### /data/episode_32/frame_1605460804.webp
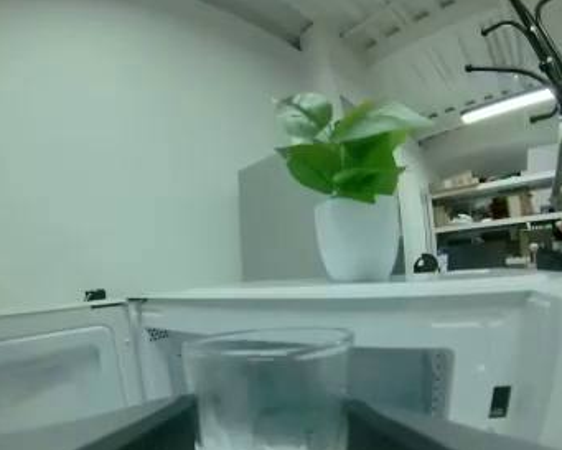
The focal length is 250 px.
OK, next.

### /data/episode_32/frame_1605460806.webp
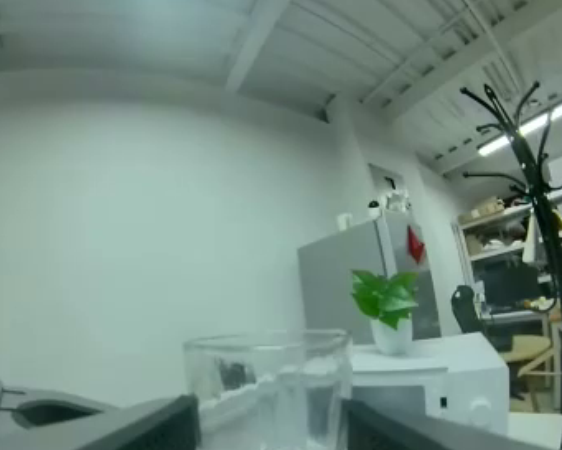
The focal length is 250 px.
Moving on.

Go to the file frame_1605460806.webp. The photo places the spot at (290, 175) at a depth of one hundred sixty-eight centimetres.
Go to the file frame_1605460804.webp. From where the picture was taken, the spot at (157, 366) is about twenty-three centimetres away.
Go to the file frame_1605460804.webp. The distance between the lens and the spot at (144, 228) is eighty-six centimetres.
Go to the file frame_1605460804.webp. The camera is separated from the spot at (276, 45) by one hundred sixty-two centimetres.
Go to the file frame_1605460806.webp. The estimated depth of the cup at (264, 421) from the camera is seven centimetres.
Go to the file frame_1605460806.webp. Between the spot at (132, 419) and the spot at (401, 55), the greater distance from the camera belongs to the spot at (401, 55).
